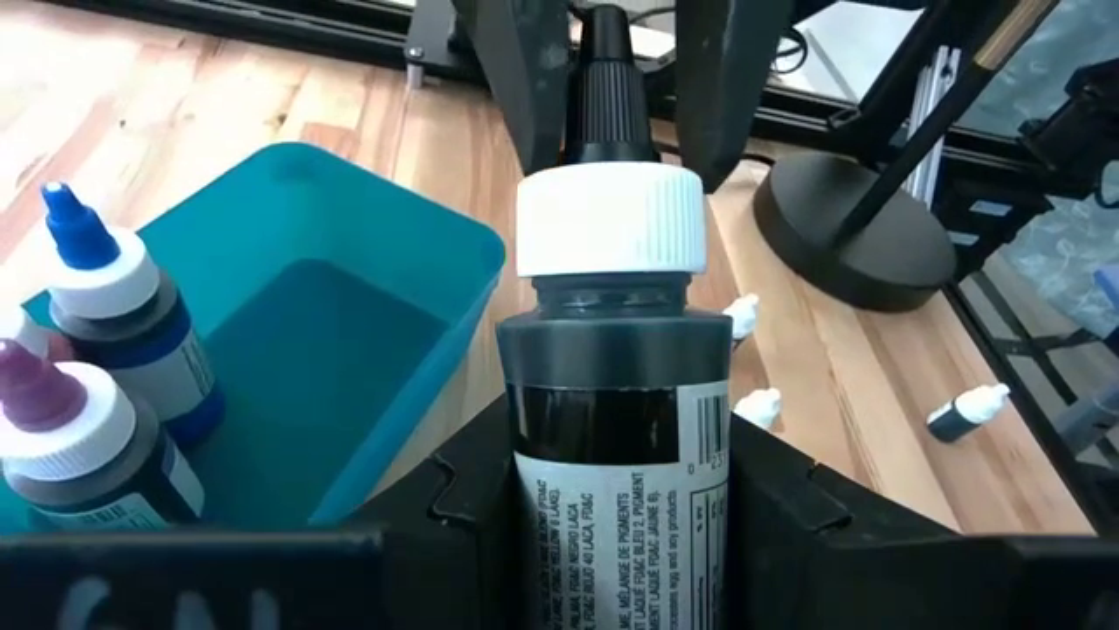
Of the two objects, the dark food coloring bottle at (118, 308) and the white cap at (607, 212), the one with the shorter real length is the white cap.
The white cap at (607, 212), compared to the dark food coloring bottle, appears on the right side in the image.
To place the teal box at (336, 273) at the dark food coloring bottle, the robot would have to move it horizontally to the left in the image.
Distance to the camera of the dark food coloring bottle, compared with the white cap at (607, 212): farther.
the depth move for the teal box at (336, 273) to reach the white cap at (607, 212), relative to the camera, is closer
